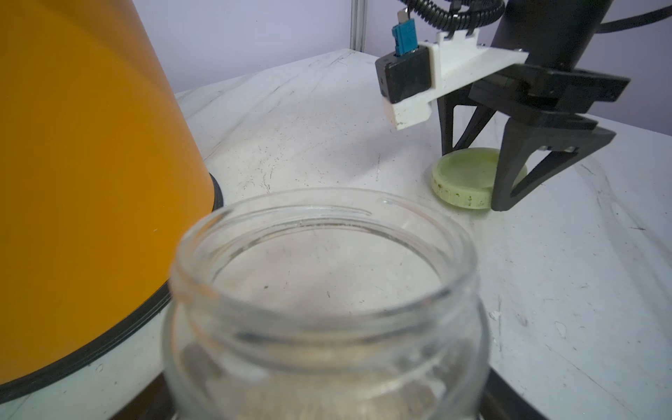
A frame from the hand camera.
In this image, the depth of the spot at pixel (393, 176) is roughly 27.0 cm.
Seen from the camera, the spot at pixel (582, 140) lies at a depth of 16.0 cm.
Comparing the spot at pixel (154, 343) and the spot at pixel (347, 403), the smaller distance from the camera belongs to the spot at pixel (347, 403).
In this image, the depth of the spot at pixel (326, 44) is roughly 64.3 cm.
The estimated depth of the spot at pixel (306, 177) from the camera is 27.0 cm.
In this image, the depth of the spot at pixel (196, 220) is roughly 19.1 cm.
